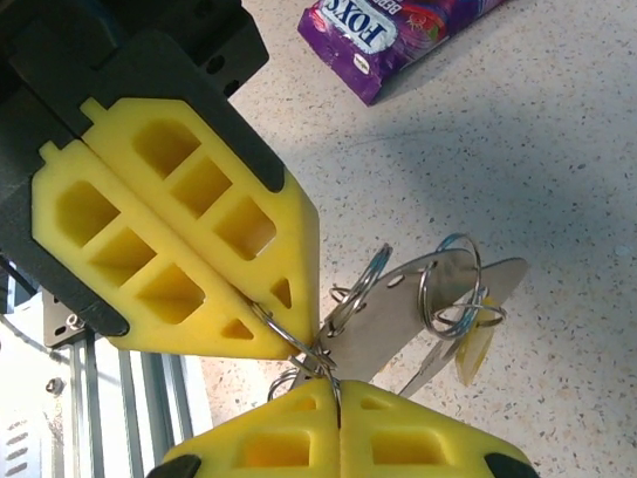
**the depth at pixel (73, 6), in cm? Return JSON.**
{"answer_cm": 8.7}

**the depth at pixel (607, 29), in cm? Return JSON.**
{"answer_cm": 34.0}

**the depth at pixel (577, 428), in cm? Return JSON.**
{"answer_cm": 23.8}

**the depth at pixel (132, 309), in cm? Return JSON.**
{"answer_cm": 9.2}

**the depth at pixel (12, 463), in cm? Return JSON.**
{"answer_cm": 34.3}

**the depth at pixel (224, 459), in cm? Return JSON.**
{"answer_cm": 6.3}

